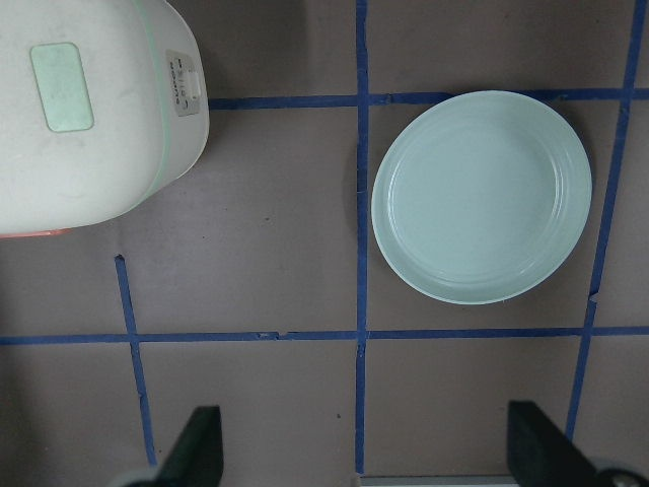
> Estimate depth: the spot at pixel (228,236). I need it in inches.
18.5 inches from the camera.
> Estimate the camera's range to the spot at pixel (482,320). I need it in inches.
Depth: 19.5 inches.
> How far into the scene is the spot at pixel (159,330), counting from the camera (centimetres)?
50.3 centimetres or so.
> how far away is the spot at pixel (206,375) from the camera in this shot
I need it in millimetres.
Roughly 520 millimetres from the viewpoint.
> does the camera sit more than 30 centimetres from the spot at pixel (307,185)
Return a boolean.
True
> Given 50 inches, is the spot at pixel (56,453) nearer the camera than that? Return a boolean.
True
